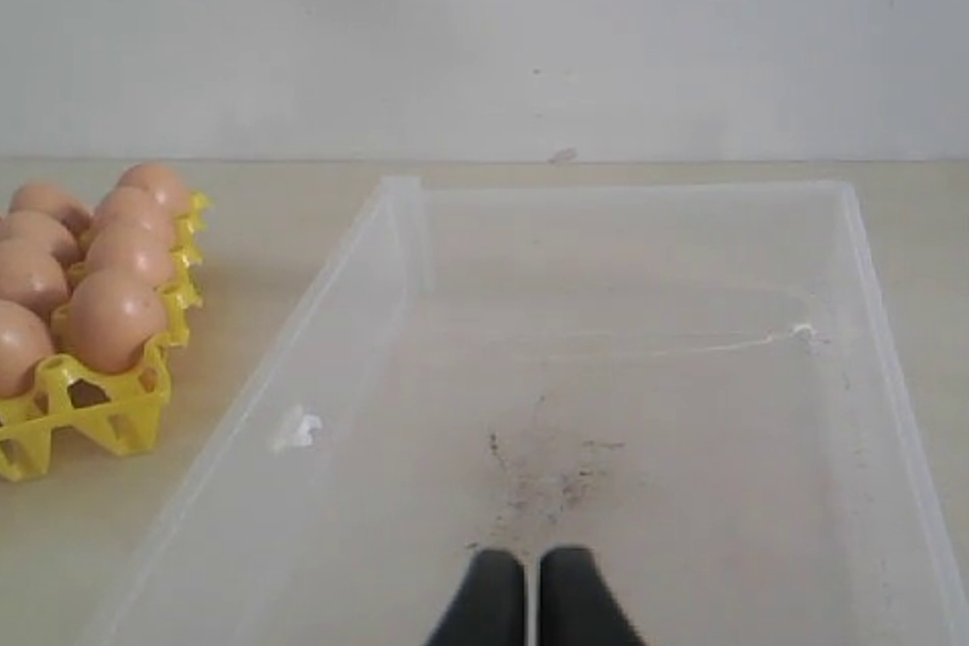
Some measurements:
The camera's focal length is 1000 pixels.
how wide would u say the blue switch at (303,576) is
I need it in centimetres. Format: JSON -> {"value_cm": null}
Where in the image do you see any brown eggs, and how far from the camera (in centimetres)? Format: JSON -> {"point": [112, 317], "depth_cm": 47.0}
